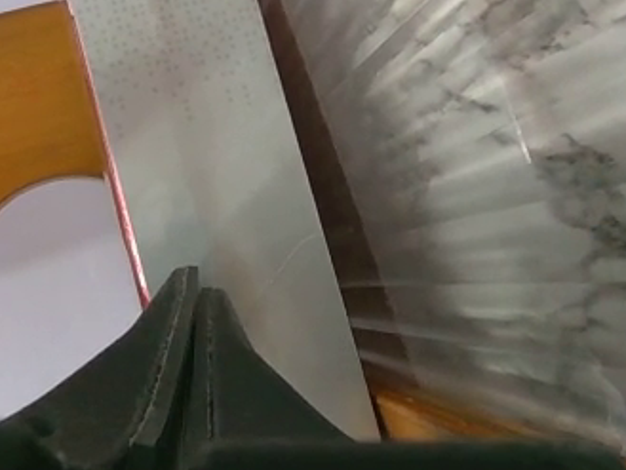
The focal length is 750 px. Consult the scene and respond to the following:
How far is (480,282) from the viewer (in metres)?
0.147

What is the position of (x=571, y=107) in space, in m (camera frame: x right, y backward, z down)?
(0.036, -0.108, -0.018)

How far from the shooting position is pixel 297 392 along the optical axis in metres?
0.089

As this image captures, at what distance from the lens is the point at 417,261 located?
16.8 cm

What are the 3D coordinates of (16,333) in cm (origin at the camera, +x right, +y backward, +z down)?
(-16.6, -40.3, 5.6)

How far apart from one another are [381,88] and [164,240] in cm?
5.6

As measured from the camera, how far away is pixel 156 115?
15.1 cm

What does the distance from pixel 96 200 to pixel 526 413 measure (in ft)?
1.050

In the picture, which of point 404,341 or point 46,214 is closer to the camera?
point 404,341

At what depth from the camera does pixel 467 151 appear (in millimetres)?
138

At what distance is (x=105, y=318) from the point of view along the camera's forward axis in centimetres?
41.6

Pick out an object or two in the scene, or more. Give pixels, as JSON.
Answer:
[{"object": "clear slats", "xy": [529, 80]}]

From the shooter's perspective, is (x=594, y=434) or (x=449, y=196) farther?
(x=449, y=196)

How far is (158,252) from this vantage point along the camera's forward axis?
14.8cm

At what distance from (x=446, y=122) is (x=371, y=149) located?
1.25 inches

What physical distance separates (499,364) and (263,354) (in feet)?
0.149

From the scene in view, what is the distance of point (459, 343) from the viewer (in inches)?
6.29
